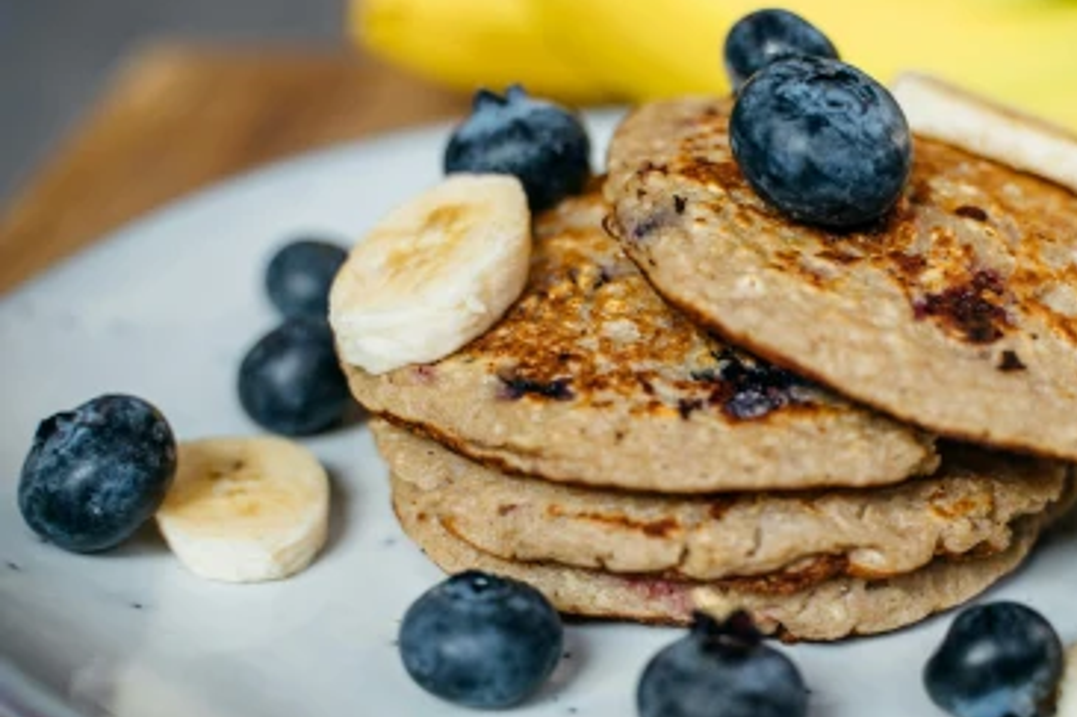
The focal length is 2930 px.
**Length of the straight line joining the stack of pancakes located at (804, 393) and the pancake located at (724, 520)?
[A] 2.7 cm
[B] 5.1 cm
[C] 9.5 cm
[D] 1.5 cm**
D

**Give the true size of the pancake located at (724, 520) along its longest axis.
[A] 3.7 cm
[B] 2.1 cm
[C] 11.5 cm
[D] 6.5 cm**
D

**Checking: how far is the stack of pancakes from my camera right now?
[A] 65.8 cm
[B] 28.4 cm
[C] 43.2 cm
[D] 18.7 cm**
B

